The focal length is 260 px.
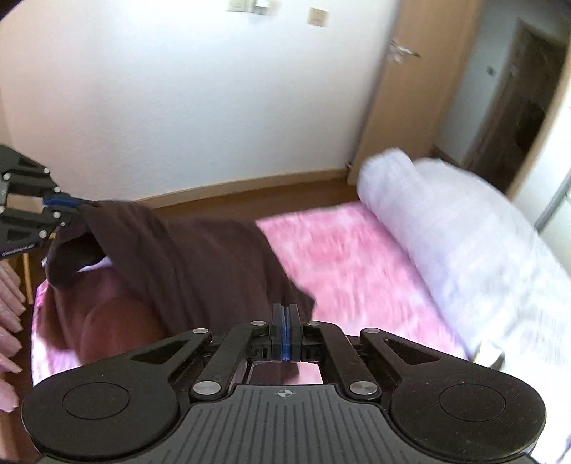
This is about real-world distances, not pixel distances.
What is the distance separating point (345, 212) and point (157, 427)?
0.538 meters

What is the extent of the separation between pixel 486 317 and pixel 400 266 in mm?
206

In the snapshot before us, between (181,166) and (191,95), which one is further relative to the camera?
(181,166)

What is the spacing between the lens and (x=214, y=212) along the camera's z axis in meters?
1.222

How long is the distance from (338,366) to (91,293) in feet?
1.132

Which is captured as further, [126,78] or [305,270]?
[126,78]

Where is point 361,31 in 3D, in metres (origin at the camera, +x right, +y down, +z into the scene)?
(0.382, -1.015, 0.918)

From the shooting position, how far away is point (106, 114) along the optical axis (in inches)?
31.53

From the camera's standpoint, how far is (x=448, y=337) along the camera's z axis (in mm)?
401

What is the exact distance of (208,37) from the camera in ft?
2.468

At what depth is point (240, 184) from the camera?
1.330 m

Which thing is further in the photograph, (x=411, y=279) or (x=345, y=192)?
(x=345, y=192)

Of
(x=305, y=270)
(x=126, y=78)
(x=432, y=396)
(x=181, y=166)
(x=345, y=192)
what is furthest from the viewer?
(x=345, y=192)

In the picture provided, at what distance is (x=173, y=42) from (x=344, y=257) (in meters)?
0.963

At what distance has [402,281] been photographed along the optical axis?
0.468 m

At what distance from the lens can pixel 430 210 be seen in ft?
1.483

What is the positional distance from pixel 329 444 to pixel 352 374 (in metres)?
0.025

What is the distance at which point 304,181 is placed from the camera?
147.6cm

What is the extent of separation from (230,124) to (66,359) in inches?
43.28

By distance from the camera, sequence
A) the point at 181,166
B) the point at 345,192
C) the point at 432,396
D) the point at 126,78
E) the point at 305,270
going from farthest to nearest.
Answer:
the point at 345,192 > the point at 181,166 > the point at 126,78 > the point at 305,270 > the point at 432,396

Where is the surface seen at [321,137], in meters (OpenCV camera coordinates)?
(0.217, -0.583, 1.351)

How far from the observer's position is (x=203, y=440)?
39 millimetres

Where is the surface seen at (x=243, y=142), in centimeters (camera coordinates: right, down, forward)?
(-18.0, -48.9, 120.1)
